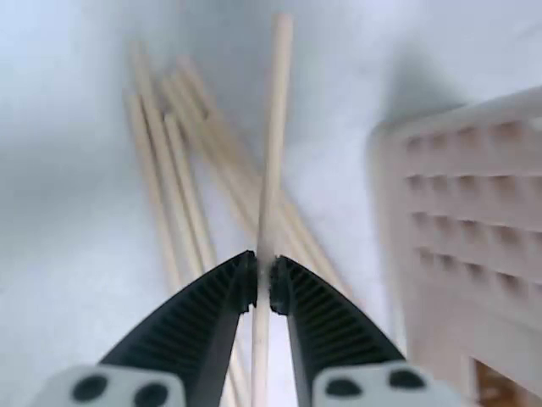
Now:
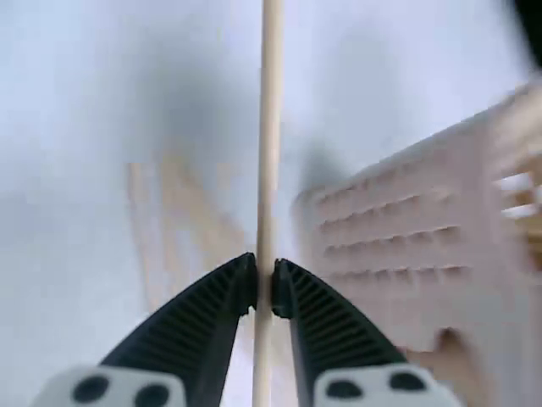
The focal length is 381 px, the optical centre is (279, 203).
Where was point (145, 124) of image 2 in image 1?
[156, 17]
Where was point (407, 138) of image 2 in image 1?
out of view
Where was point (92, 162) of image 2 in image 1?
[86, 78]
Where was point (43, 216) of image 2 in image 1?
[28, 157]
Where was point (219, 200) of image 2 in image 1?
[265, 133]
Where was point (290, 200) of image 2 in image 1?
[368, 132]
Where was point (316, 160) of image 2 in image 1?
[411, 70]
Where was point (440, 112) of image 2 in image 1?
out of view
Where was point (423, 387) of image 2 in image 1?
on the gripper
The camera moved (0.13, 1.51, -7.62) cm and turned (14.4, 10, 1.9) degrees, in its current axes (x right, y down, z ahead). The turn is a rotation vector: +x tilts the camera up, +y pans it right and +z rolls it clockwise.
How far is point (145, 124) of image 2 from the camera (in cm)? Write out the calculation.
In image 1: (156, 17)
Lens distortion: small
Without the rotation = (156, 17) rotated by (-14.4, -10, -1.9) degrees = (87, 121)
Shift in x = 87 - 145 = -58 px
Pixels from centre = 87 - 279 = -192 px
Depth = (focal length * move right - pixels from centre * move ahead) / shift = (381 * 0.13 - (-192) * (-7.62)) / (-58) = (49.53 - 1463.04) / (-58) = -1413.51 / (-58) = 24.4 cm
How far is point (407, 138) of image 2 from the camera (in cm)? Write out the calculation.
In image 1: out of view, so can't triangulate
Depth ~ 33.0 cm
